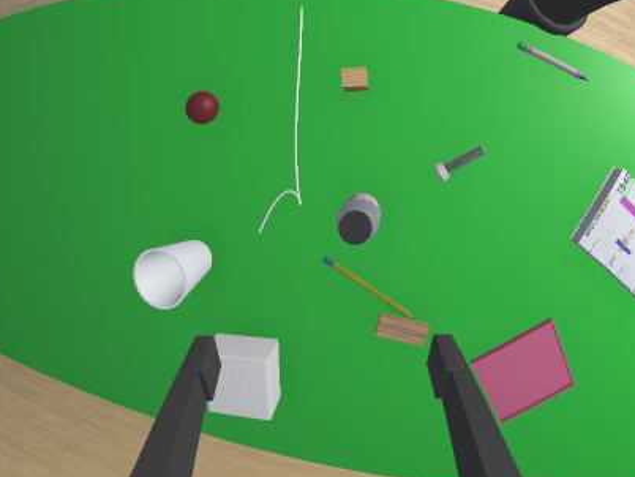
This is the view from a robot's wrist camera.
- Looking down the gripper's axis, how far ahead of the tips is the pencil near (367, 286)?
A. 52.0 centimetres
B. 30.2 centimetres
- B
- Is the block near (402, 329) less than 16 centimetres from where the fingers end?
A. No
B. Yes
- A
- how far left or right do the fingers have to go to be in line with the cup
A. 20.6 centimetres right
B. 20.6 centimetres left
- B
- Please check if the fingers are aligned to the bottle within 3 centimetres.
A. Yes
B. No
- B
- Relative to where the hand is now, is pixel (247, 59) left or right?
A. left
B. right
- A
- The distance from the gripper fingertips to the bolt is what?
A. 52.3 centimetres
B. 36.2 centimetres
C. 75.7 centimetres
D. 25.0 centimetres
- B
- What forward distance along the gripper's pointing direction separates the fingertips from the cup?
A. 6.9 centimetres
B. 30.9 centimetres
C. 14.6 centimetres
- B
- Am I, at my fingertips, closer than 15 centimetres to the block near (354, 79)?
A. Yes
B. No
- B
